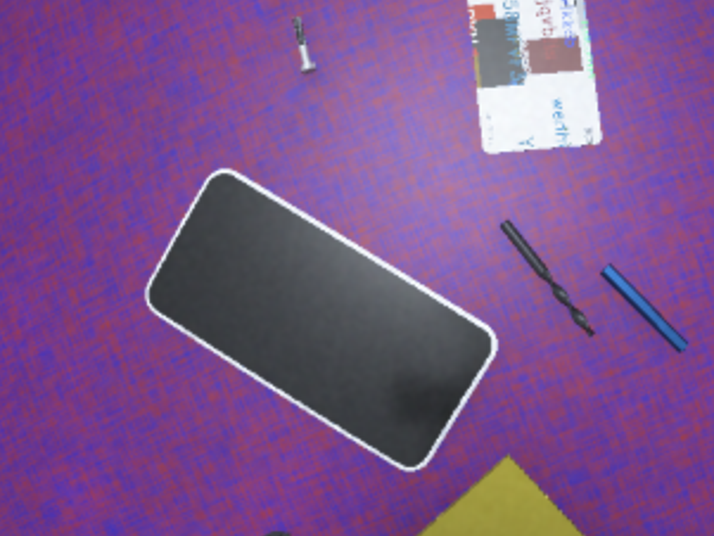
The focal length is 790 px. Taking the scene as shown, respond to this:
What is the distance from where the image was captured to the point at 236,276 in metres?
0.358

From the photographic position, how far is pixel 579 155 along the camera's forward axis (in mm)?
345

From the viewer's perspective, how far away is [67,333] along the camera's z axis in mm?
380

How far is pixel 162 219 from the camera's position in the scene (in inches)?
14.74

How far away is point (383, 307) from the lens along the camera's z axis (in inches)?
13.67

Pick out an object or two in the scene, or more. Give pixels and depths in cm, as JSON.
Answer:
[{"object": "bolt", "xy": [302, 48], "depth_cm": 36.2}, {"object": "card", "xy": [532, 62], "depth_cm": 35.0}, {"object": "phone", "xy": [321, 321], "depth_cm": 35.1}]

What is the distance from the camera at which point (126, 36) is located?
38.3 cm

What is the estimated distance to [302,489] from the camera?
35.7cm
